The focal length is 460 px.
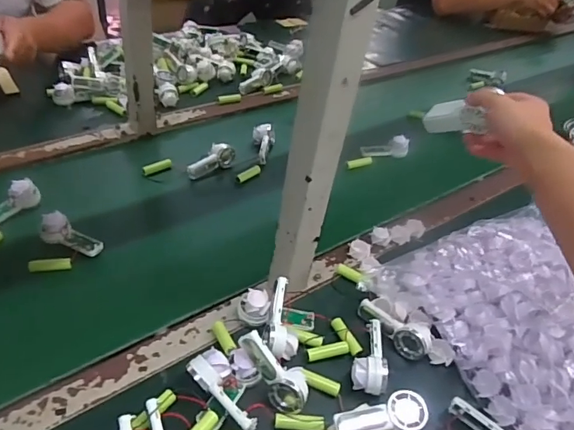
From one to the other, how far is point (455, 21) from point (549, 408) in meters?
1.372

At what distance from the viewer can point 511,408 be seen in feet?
1.660

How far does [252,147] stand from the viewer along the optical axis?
2.781 feet

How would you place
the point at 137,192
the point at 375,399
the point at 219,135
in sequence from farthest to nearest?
the point at 219,135 → the point at 137,192 → the point at 375,399

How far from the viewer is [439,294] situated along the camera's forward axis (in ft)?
1.978

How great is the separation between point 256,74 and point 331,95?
621 mm

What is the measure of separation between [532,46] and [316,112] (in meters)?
1.295

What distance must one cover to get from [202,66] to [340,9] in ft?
2.102

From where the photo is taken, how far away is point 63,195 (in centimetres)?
69.4

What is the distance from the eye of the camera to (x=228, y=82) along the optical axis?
3.325 ft

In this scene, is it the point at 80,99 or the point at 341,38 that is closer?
the point at 341,38

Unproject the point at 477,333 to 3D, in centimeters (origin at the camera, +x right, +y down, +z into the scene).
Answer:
(22.0, 13.7, 54.7)

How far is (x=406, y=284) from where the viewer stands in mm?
611

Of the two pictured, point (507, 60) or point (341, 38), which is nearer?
point (341, 38)

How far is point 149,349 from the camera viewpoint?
51.8 centimetres

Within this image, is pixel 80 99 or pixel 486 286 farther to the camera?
pixel 80 99

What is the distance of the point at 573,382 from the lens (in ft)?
1.674

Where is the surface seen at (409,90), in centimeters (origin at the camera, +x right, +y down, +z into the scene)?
(28.0, -28.5, 108.3)

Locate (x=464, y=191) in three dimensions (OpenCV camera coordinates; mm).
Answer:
(309, -42, 828)

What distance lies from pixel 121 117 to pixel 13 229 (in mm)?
310

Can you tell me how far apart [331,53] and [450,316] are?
0.354m

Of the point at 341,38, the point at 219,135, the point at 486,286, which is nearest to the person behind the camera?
the point at 341,38

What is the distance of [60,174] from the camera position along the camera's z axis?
2.391 ft
